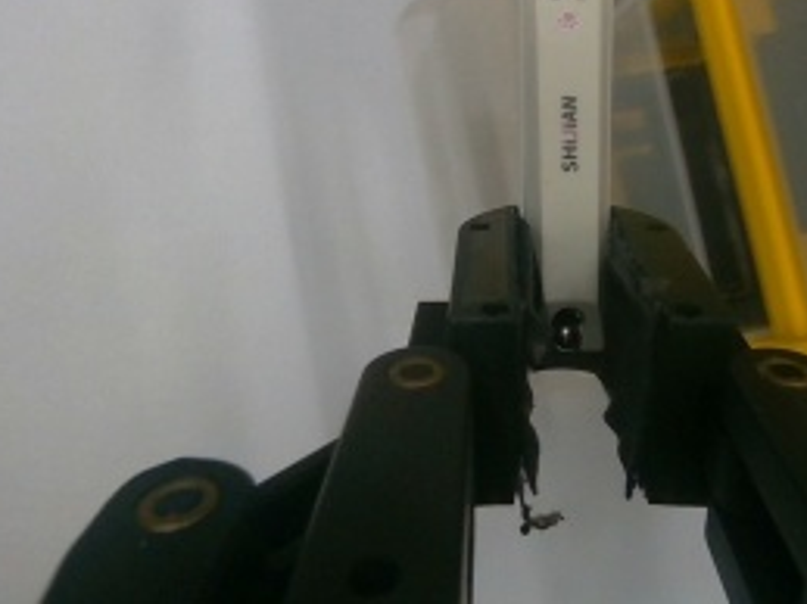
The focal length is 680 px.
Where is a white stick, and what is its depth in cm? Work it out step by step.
Location: (562, 91)
Endpoints: (521, 132), (609, 132)
Size in the image = 609 - 521 = 88 px
Actual size: about 1.1 cm
Depth = focal length * actual size / size in the image = 680 * 1.1 / 88 = 8.5 cm
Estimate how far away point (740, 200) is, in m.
0.209
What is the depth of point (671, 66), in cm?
21.6
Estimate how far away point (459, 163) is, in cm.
18.7
